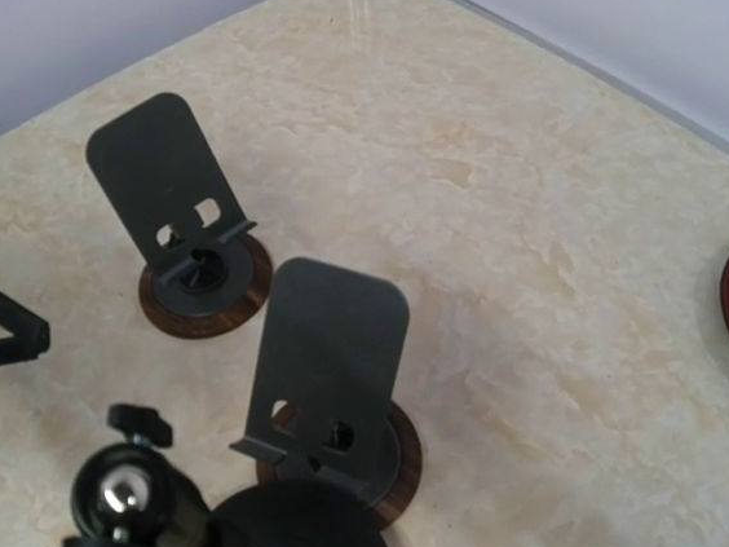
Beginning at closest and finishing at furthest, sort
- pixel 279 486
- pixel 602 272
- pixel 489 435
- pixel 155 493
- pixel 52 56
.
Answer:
pixel 155 493 → pixel 279 486 → pixel 489 435 → pixel 602 272 → pixel 52 56

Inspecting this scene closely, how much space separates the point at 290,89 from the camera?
58.3 centimetres

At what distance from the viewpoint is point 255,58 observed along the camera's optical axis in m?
0.619

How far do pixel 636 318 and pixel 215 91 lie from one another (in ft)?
1.350

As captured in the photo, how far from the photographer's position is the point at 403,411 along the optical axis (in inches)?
15.01

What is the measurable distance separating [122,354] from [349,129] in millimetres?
260

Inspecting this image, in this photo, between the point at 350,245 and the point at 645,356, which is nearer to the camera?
the point at 645,356

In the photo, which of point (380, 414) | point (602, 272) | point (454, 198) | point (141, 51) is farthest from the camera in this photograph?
point (141, 51)

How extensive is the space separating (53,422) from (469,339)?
0.270m

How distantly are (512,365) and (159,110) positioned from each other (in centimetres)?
25.9

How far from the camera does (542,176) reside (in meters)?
0.502

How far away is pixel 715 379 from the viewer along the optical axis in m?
0.386

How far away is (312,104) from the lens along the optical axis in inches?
22.40

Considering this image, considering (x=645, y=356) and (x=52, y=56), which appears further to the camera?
(x=52, y=56)

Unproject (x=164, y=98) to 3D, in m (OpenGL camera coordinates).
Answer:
(-0.113, 0.099, -0.359)

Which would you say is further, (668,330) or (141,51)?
(141,51)

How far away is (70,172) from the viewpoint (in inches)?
20.90

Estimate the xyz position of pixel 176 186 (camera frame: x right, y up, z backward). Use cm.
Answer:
(-11.1, 5.1, -37.8)

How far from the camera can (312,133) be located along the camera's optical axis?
1.783ft

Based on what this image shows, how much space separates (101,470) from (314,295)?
0.530ft

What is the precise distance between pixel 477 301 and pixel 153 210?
0.214m

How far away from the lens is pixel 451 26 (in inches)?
25.19

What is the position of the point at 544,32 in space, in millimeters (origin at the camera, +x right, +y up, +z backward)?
(186, 248, -645)
